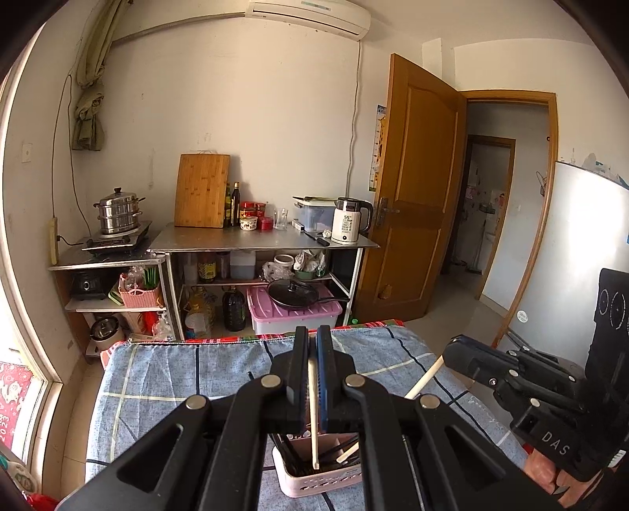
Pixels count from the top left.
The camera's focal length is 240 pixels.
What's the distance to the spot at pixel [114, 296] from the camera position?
91.6cm, roughly.

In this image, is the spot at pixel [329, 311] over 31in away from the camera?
Yes.

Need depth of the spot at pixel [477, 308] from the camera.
The camera is 225.4cm from the spot at pixel [477, 308].

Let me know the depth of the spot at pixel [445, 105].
Its depth is about 119.4cm.

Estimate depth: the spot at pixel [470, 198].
288.4cm from the camera.

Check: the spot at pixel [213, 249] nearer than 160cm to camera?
Yes.

